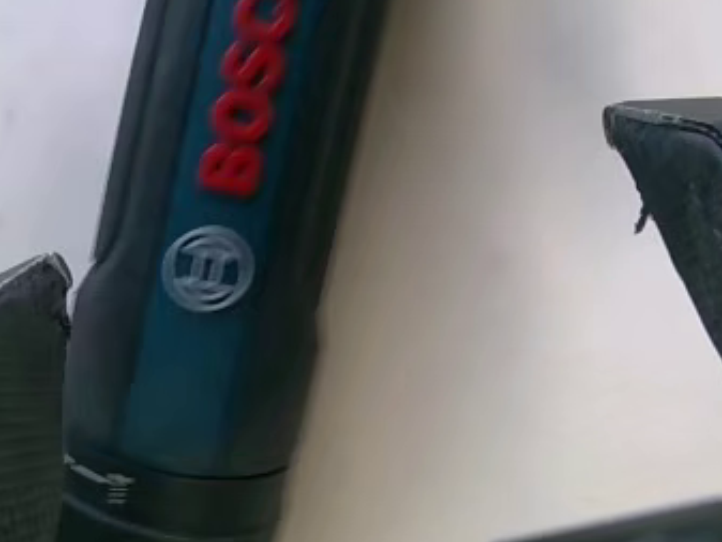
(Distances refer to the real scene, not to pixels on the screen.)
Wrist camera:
A straight line from the point at (448, 508) to the point at (429, 31) would be 72 mm long.
From the camera's viewpoint, the closer of the point at (58, 99) and the point at (283, 367) is the point at (283, 367).
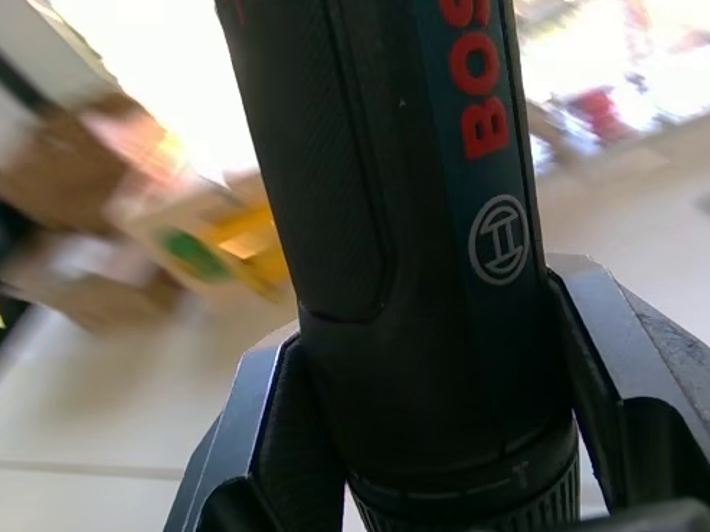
A straight line from the point at (310, 486) to the point at (460, 420) would be 21 mm long.
